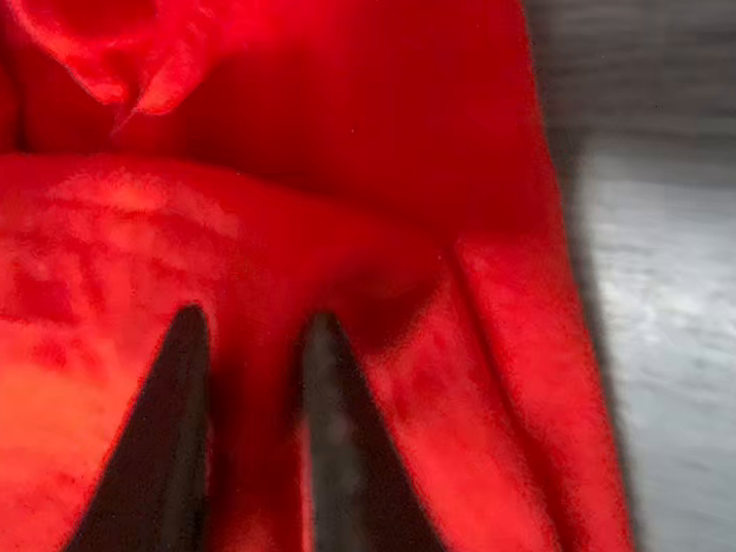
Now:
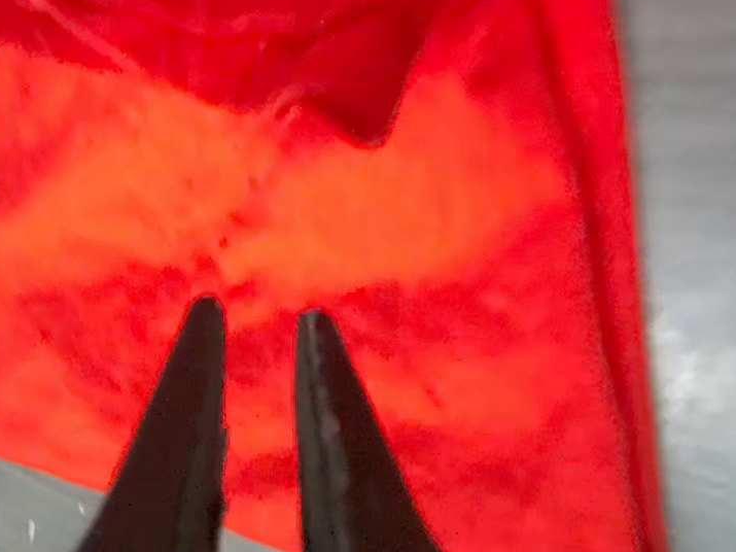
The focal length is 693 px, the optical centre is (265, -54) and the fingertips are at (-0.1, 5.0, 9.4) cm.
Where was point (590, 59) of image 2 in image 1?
[544, 347]
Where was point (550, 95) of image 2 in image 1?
[502, 410]
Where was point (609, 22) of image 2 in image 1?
[567, 297]
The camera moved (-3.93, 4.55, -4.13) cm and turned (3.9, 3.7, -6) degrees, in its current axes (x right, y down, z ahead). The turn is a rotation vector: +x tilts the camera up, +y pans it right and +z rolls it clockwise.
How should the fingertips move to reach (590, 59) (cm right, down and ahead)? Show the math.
In image 1: (544, 347)
Lens distortion: small
Corrected for the turn = (544, 347) rotated by (-3.9, -3.7, 6) degrees = (458, 428)
Parallax in y = 428 − 59 = 369 px
Pixels from centre = 428 − (-54) = 482 px
Depth = (focal length × move down − pixels from centre × move ahead) / parallax = (693 × 4.55 − 482 × (-4.13)) / 369 = (3153.15 − (-1990.66)) / 369 = 5143.81 / 369 = 13.9 cm
Right of the camera ≈ 6.5 cm
Down from the camera ≈ 2.1 cm
From the fingertips = (right, down, depth) − fingertips = (6.5, 2.1, 13.9) − (-0.1, 5.0, 9.4) = (6.6, -2.9, 4.5) cm
Would closing now pinch that exact spot? no
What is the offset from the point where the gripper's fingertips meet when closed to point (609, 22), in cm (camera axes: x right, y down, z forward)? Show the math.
In image 1: (567, 297)
Lens distortion: small
Corrected for the turn = (567, 297) rotated by (-3.9, -3.7, 6) degrees = (485, 377)
Parallax in y = 377 − 22 = 355 px
Pixels from centre = 377 − (-54) = 431 px
Depth = (focal length × move down − pixels from centre × move ahead) / parallax = (693 × 4.55 − 431 × (-4.13)) / 355 = (3153.15 − (-1780.03)) / 355 = 4933.18 / 355 = 13.9 cm
Right of the camera = (x − centre x) × depth / focal length = (609 − 265) × 13.9 / 693 = 6.9 cm
Down from the camera = (y − centre y) × depth / focal length = (22 − (-54)) × 13.9 / 693 = 1.5 cm
From the fingertips = (right, down, depth) − fingertips = (6.9, 1.5, 13.9) − (-0.1, 5.0, 9.4) = (7.0, -3.5, 4.5) cm
Would closing now pinch that exact spot? no
